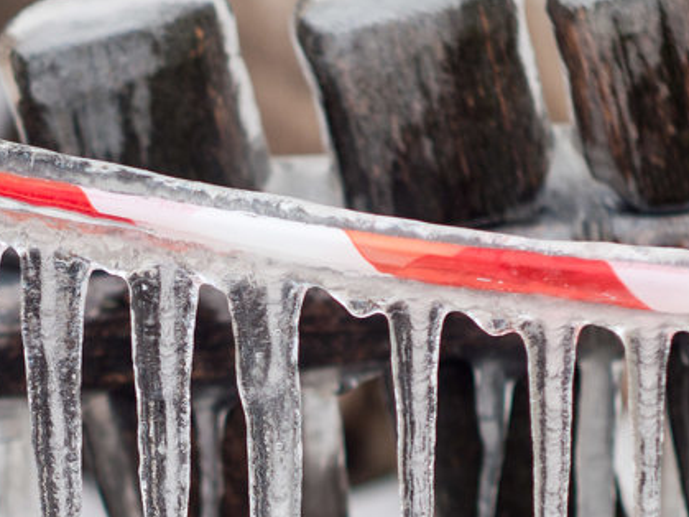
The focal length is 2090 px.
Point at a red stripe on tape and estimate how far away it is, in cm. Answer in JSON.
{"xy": [497, 270], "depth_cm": 112.9}
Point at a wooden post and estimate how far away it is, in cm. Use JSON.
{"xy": [206, 130], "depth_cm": 147.3}
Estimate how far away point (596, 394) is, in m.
1.522
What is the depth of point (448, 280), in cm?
112.7
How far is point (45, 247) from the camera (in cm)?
112.2
